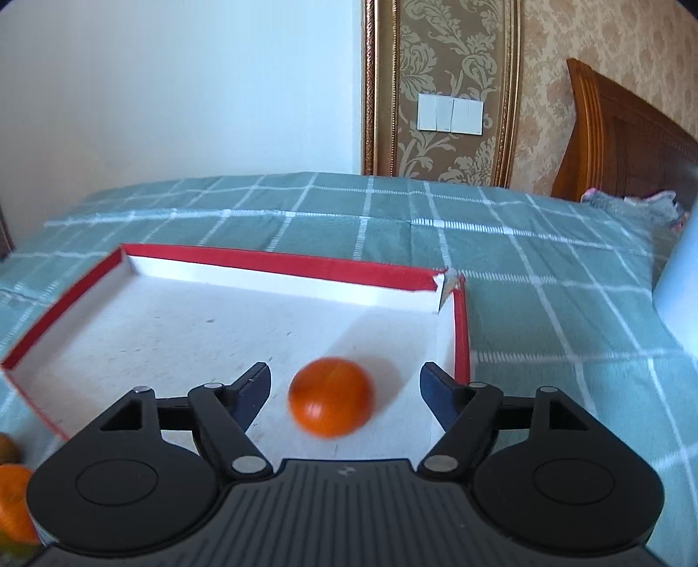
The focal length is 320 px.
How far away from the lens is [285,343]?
21.9 cm

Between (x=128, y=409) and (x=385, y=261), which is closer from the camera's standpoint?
(x=128, y=409)

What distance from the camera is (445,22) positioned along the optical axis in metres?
0.527

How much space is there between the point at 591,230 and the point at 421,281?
37.3 cm

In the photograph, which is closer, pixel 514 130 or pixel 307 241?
pixel 307 241

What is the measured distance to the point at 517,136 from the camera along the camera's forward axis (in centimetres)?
76.0

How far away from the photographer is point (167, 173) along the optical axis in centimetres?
72.4

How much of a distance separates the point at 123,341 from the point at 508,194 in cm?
54.8

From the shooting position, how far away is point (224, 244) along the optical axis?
0.341m

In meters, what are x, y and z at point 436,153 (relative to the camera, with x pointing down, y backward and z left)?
(-0.334, -0.722, -0.219)

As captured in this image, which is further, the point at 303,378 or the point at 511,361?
the point at 511,361

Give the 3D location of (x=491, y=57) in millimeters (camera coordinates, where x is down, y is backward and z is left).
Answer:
(-566, -584, -353)

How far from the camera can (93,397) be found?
0.553 feet

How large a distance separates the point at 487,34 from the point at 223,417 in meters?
0.883

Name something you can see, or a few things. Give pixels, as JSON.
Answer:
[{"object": "headboard", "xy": [628, 144]}]

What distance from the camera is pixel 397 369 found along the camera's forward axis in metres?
0.201

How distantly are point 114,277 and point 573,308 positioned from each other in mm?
446

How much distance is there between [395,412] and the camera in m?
0.175
